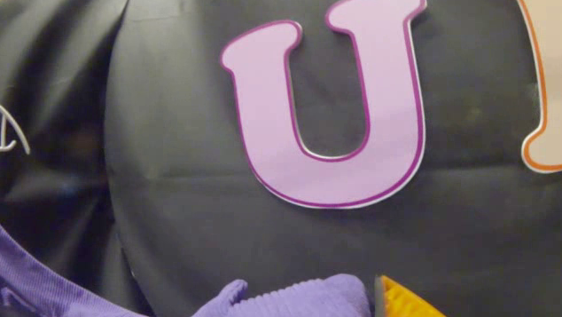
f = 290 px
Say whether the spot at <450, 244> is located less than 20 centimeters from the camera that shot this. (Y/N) N
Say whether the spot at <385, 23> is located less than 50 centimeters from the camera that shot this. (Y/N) Y
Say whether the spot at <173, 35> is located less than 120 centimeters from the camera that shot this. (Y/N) Y
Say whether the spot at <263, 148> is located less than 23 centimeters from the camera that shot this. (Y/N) N
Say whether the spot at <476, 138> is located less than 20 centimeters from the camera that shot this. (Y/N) N
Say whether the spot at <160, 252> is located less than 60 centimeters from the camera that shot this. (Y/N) Y
